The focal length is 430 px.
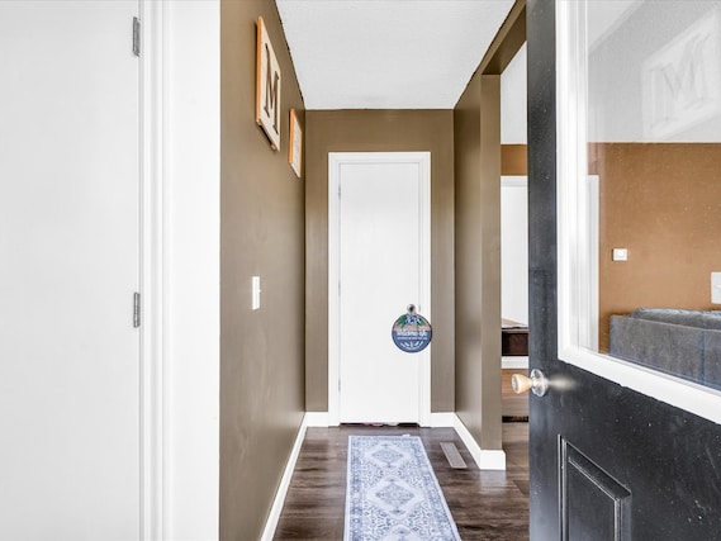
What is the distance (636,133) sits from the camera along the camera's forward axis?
2.22ft

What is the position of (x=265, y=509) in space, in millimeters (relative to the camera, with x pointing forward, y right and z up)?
(1893, -414, -1045)

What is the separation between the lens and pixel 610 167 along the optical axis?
2.42 ft

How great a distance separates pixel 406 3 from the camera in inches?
84.3

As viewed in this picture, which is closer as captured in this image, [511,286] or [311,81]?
[311,81]

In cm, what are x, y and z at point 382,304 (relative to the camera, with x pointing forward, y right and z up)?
(348, 18, -28)

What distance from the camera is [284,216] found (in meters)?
2.51

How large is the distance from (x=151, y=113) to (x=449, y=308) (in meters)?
2.73

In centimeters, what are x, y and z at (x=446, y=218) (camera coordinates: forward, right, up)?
(344, 69, 42)

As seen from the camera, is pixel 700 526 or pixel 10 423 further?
pixel 10 423

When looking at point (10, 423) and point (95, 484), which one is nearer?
point (10, 423)

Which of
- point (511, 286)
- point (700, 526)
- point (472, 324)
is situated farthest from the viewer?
point (511, 286)

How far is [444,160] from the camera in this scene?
11.4ft

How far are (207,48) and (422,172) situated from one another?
2.47 metres

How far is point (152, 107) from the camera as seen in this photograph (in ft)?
3.67

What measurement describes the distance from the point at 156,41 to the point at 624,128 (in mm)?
1112

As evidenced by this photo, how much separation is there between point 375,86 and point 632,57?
2.58 metres

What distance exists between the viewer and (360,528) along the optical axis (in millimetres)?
2014

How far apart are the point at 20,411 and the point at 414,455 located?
252 cm

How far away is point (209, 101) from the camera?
3.88 feet

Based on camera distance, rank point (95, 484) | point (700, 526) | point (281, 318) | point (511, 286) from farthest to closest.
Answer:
point (511, 286), point (281, 318), point (95, 484), point (700, 526)

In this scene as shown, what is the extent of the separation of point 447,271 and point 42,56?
3.01 m

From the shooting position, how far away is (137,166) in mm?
1066
